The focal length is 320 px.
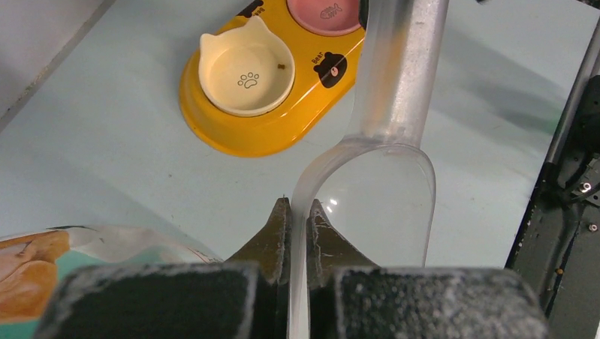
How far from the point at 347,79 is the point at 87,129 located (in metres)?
0.383

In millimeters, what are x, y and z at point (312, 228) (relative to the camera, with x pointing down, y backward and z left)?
(19, -105, -4)

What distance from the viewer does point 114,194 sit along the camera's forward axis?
1.456ft

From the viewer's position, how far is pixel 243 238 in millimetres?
429

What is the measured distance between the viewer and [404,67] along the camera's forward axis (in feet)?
0.404

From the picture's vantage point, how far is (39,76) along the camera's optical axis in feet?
1.616

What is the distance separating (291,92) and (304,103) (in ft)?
0.075

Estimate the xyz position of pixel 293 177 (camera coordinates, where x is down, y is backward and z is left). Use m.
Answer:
(0.011, -0.450, 0.009)

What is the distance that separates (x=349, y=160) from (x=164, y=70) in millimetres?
451

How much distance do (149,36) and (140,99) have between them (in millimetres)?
109

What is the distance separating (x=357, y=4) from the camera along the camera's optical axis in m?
0.491

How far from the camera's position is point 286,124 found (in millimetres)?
438

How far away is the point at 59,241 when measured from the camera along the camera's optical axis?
216mm

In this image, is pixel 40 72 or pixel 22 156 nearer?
pixel 22 156

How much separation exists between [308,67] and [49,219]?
40.4cm

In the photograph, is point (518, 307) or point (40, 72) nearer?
point (518, 307)

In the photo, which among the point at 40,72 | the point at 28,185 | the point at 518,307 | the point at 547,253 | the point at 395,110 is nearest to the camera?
the point at 518,307

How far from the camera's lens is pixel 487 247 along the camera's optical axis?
0.425m

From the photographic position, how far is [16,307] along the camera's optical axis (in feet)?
0.539

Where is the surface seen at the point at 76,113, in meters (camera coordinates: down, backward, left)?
(-0.082, -0.475, 0.327)

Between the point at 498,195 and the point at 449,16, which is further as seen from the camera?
the point at 449,16

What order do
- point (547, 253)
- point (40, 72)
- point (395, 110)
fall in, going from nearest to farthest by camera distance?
1. point (395, 110)
2. point (547, 253)
3. point (40, 72)

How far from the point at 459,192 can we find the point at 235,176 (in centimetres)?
31.2
